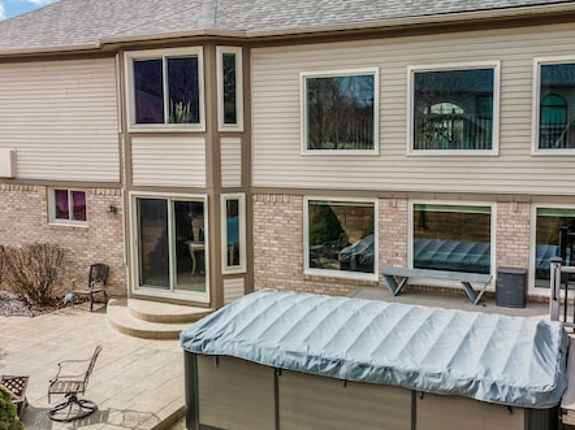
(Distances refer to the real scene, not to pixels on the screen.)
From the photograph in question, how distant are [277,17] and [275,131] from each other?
2.37 metres

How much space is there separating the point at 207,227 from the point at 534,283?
644 cm

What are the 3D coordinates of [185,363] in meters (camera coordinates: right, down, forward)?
(-1.34, 1.96, 7.06)

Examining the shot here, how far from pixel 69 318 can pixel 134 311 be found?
5.60 feet

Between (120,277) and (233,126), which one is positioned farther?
(120,277)

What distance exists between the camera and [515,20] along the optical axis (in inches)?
335

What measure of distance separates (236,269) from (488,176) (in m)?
5.53

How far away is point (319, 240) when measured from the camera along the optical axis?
10777 millimetres

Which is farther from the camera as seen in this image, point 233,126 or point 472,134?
point 233,126

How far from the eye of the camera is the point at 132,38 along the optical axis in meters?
10.7

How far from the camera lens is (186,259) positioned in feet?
37.3

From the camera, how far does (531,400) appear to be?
5048mm

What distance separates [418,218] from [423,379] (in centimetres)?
467

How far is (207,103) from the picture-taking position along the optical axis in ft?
34.6

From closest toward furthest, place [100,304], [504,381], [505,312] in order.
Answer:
[504,381] < [505,312] < [100,304]

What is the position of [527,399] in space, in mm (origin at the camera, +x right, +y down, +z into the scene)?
(2394, 1840, 5058)

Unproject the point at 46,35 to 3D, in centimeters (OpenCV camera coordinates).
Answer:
(-604, -452, 1330)

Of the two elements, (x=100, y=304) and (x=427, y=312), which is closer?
(x=427, y=312)

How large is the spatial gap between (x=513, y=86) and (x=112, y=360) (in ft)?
27.8

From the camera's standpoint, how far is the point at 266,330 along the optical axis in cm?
679

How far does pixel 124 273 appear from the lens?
12731mm

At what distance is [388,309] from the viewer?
7.33 m

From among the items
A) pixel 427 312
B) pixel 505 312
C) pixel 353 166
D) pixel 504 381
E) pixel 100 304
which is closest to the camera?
pixel 504 381
